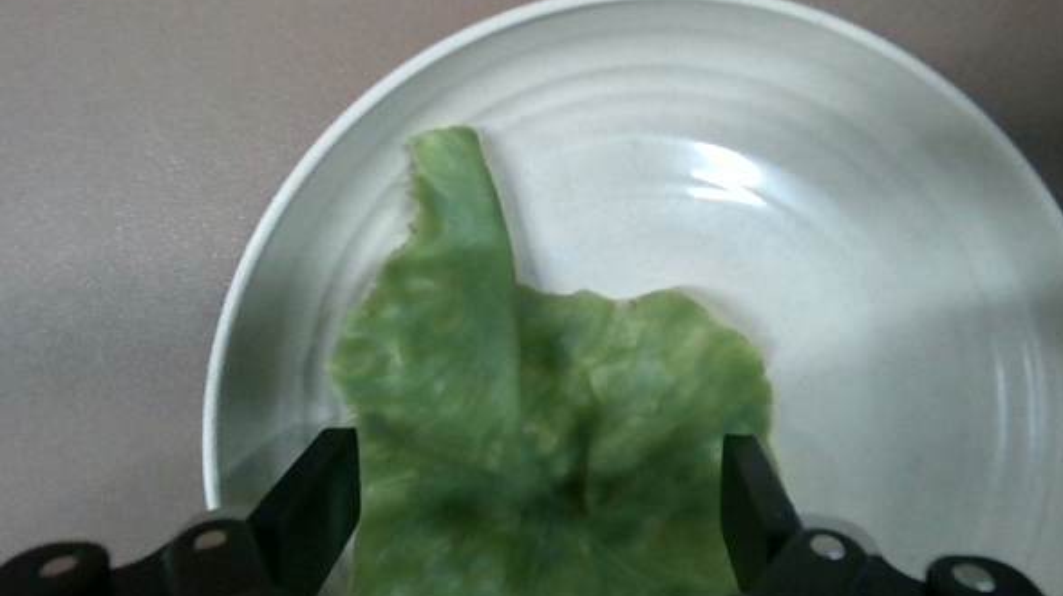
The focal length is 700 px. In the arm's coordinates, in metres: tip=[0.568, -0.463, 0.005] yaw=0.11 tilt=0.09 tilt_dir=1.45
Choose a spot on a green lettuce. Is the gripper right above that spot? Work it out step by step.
Green lettuce: pixel (539, 432)
Spot straight below the gripper: (540, 474)
Error right in the picture ≈ 0.000 m
Error up in the picture ≈ 0.012 m
Picture right, in the arm's axes = (cos(yaw), sin(yaw)) = (cos(0.11), sin(0.11)) = (0.994, 0.110)
Picture up, in the arm's axes = (-sin(yaw), cos(yaw)) = (-0.110, 0.994)
Move = error right × picture right + error up × picture up = 0.000 × (0.994, 0.110) + 0.012 × (-0.110, 0.994) = (-0.001, 0.012) m
Target = tip + move = (0.568, -0.463) + (-0.001, 0.012) = (0.567, -0.451) m
Length of the move = √((-0.001)² + 0.012²) = 0.012 m
Lined up (within 0.02 m)? 0.012 < 0.02, so yes
